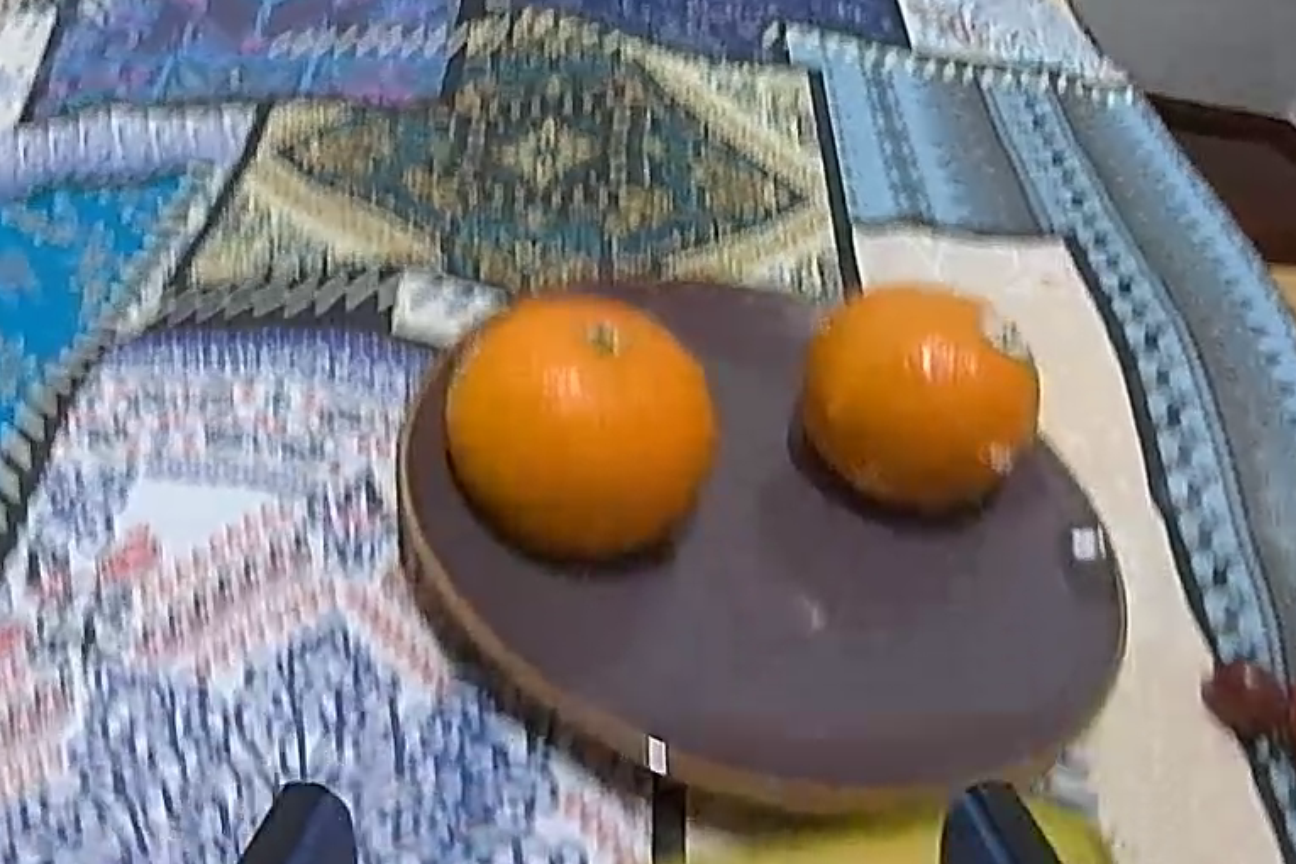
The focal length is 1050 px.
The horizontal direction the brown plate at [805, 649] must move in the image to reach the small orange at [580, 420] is left.
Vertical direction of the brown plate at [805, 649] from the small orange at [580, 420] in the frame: down
